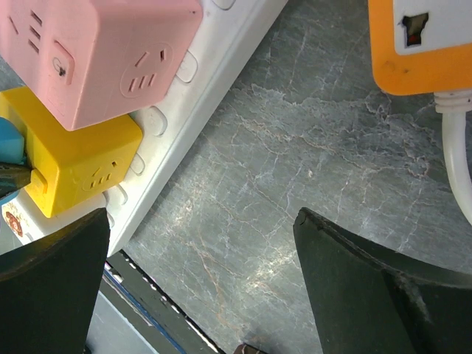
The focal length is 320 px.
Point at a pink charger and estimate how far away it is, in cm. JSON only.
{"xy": [94, 51], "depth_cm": 11.3}
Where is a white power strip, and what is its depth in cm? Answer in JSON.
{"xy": [237, 20], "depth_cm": 13.9}
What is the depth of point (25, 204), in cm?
22.5
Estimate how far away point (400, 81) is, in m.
0.112
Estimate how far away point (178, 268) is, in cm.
30.6
